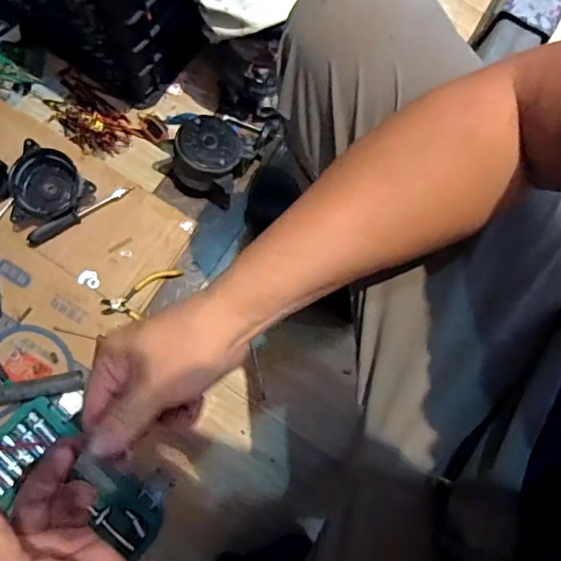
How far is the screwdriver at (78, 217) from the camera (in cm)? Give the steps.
Edge pixels: (27, 243), (128, 188)
Physical size across the view ≈ 17.2 cm
Apparent size = √((128 − 27)² + (243 − 188)²) = 115 px
Focal length ≈ 500 px
Distance from the camera = focal length × physical size ÷ apparent size = 500 × 17.2 ÷ 115 = 74.8 cm
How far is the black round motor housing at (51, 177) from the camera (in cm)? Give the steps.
Edge pixels: (7, 186), (95, 186)
Physical size across the view ≈ 13.0 cm
Apparent size = 95 − 7 = 88 px
Distance from the camera = focal length × physical size ÷ apparent size = 500 × 13.0 ÷ 88 = 73.9 cm
